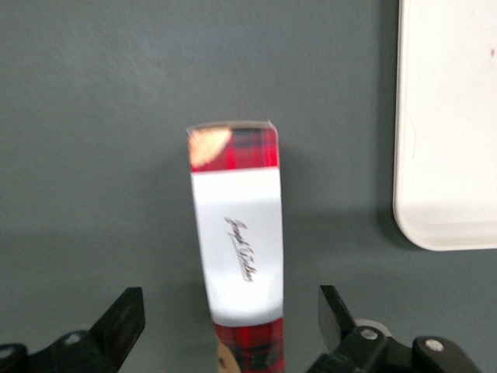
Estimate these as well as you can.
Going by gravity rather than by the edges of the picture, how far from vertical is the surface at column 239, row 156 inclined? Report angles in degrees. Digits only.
86
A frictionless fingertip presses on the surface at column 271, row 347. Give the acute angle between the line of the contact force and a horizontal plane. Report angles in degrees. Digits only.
62
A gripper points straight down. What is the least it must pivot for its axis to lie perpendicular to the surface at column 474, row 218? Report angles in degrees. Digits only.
2
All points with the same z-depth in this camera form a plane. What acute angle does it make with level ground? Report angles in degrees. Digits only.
9
